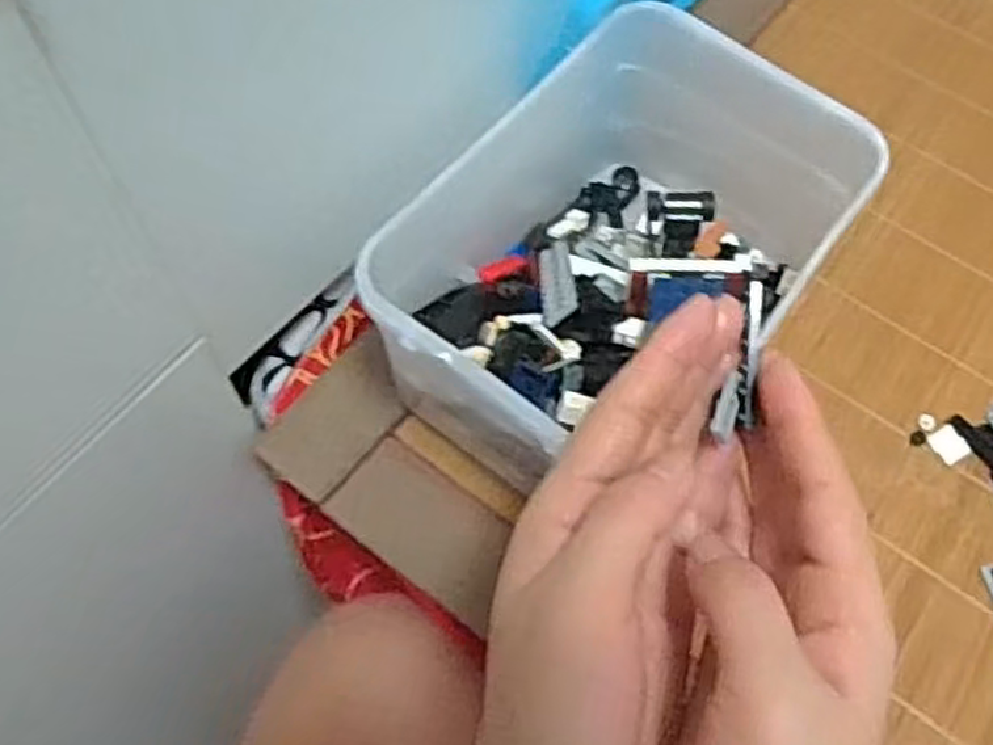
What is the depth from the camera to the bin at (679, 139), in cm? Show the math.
Edge pixels: (435, 426), (806, 82)
True span across the line of sight ≈ 23.5 cm
Span in pixels = sqrt((806 - 435)^2 + (426 - 82)^2) = 506 px
Focal length ≈ 990 px
Distance = focal length * true span / span in pixels = 990 * 23.5 / 506 = 46.0 cm
